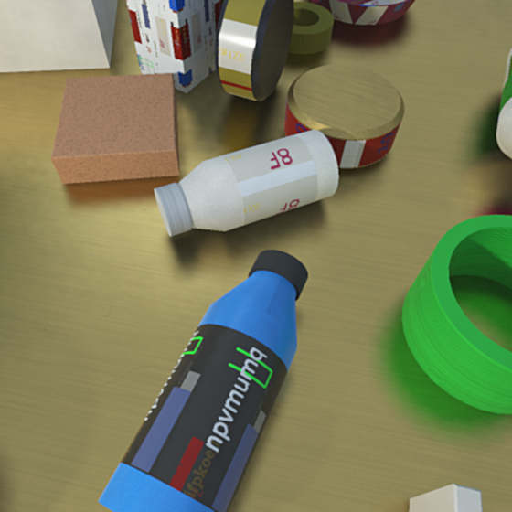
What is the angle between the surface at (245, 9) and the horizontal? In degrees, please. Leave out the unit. 37
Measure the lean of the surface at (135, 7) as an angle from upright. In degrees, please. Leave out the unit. 0
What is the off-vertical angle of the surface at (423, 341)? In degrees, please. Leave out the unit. 0
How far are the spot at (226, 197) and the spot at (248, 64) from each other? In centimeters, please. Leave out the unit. 11.7
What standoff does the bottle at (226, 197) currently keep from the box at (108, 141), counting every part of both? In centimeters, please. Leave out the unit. 2.6
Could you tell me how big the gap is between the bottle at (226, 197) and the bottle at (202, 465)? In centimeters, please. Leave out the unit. 3.1
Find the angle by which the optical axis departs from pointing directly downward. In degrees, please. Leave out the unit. 35
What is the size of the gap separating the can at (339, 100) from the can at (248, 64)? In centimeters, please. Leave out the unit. 2.1
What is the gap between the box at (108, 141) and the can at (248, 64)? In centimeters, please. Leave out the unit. 3.4
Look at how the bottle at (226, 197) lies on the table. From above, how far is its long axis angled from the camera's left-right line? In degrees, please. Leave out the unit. 24
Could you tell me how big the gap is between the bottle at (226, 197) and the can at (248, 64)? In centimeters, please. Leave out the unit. 6.1
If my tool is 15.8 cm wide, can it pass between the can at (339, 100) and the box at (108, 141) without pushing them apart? nope
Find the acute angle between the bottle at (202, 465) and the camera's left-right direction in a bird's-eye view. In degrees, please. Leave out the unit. 66
